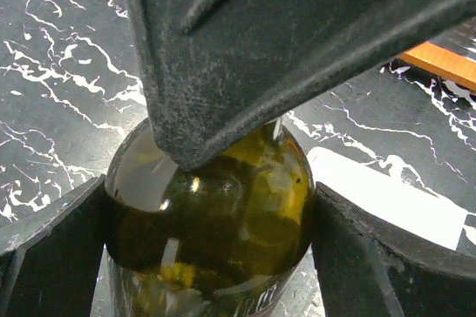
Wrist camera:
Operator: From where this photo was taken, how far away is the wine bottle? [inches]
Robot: approximately 4.0 inches
